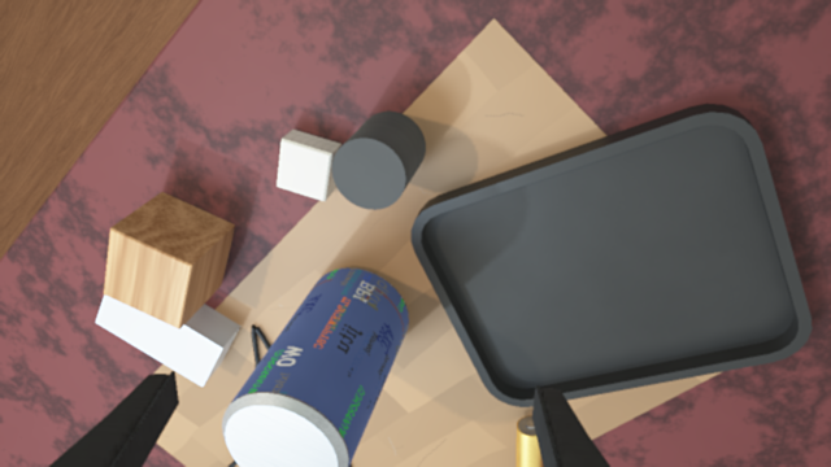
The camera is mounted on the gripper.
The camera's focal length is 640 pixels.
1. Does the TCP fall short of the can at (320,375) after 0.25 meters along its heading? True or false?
false
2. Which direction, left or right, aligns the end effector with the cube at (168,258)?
left
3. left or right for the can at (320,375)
left
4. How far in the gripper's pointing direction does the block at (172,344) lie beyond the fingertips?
27.7 centimeters
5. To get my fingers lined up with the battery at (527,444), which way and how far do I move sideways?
7.7 centimeters right
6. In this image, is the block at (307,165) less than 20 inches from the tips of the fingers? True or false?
true
